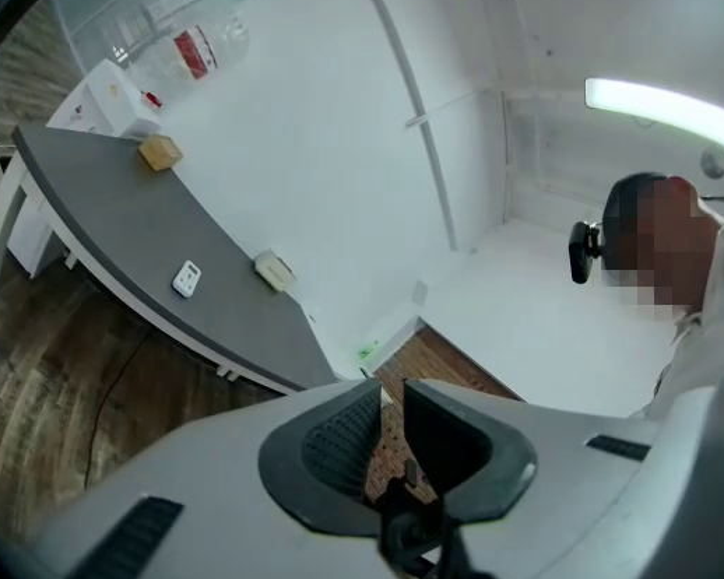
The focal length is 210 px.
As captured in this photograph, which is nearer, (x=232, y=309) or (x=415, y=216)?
(x=232, y=309)

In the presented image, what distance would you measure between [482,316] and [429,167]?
1356 mm

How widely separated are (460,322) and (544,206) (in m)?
1.588

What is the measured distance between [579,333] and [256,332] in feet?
7.299

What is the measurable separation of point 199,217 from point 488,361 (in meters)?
2.068

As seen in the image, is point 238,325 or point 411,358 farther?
point 411,358

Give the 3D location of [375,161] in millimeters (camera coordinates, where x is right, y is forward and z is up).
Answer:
(68, 1157, 781)

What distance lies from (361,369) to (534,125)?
2598mm

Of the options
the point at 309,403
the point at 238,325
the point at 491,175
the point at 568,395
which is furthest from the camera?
the point at 491,175

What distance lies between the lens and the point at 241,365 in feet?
1.533

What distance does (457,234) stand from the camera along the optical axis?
181.1 cm

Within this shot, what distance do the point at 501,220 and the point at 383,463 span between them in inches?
108.89

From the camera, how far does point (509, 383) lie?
1.340 metres

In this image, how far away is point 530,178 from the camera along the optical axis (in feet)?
5.260

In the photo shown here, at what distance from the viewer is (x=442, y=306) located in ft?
6.349

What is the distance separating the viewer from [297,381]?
1.997 ft

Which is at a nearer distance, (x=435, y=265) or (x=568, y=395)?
(x=568, y=395)

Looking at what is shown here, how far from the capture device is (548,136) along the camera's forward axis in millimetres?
1160

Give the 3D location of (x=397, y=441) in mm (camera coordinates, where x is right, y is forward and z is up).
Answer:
(264, 1513, -1249)

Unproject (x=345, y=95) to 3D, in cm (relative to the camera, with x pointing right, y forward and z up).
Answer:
(-11.3, 87.5, 102.6)

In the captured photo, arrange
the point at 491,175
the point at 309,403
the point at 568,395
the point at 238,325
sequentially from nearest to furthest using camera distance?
the point at 309,403 → the point at 238,325 → the point at 568,395 → the point at 491,175

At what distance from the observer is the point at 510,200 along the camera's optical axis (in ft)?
6.499

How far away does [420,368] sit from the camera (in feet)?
6.029
